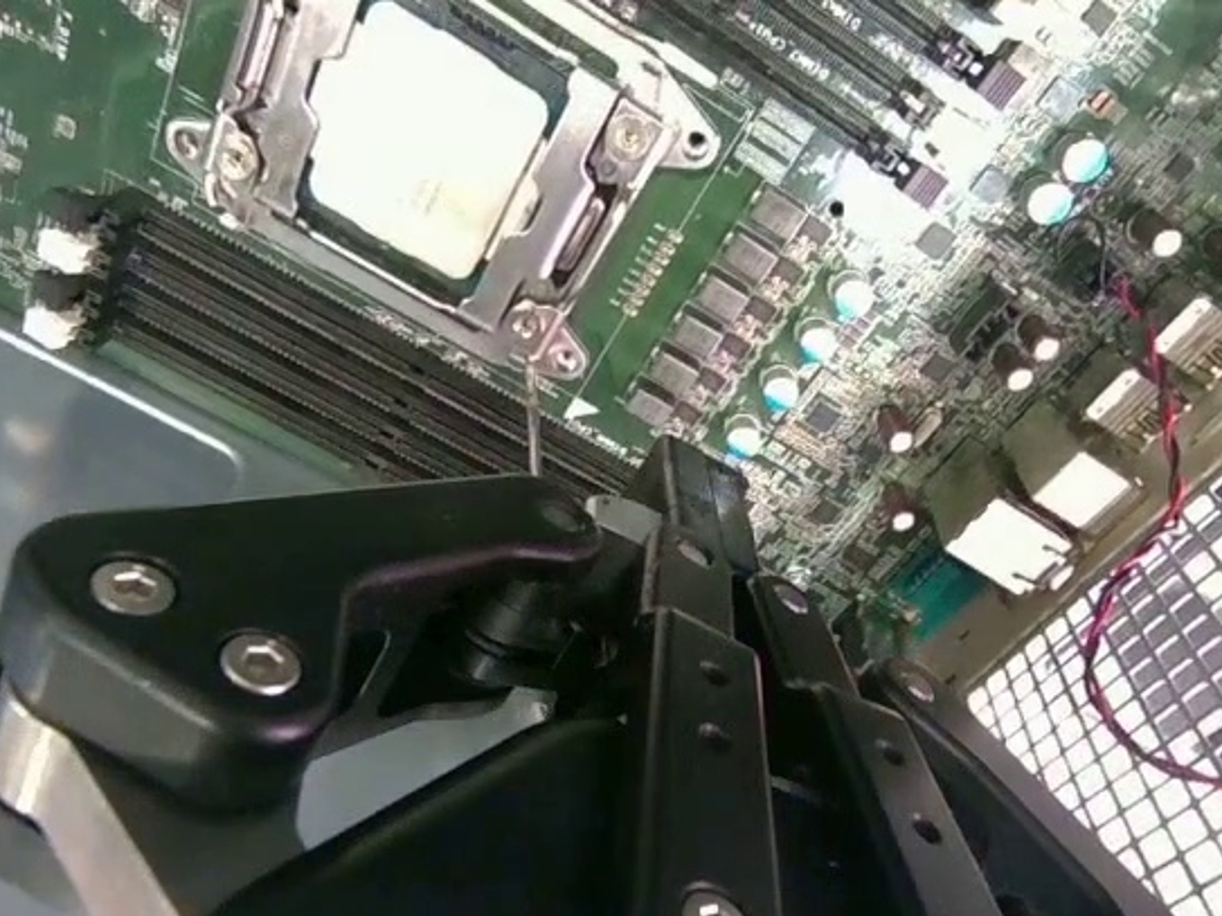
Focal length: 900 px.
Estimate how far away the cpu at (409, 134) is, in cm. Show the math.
Physical size ≈ 4.3 cm
Edge pixels: (320, 81), (509, 194)
Apparent size = √((509 − 320)² + (194 − 81)²) = 220 px
Distance from the camera = focal length × physical size ÷ apparent size = 900 × 4.3 ÷ 220 = 17.6 cm
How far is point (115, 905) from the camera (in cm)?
6.8
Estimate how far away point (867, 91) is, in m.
0.174
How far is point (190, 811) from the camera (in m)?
0.069
